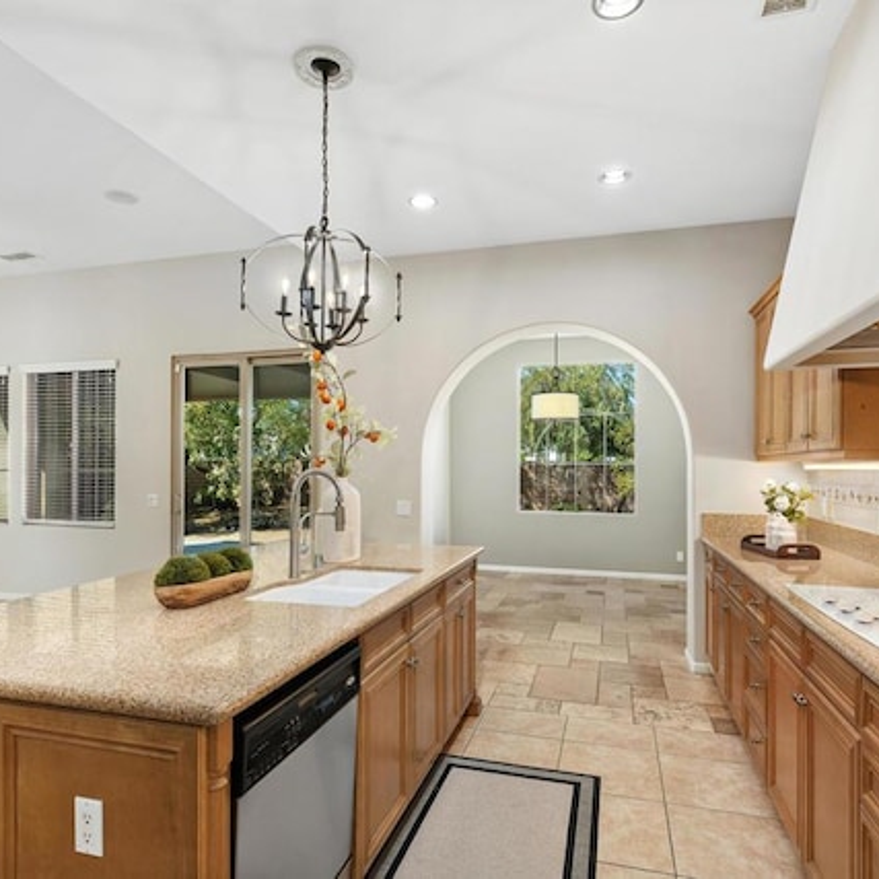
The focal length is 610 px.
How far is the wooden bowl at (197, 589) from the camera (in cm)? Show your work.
Opposite edges: (155, 598), (252, 581)
Physical size ≈ 32.3 cm
Size in pixels = √((252 − 155)² + (598 − 581)²) = 98 px
Depth = focal length × physical size ÷ size in pixels = 610 × 32.3 ÷ 98 = 201.1 cm
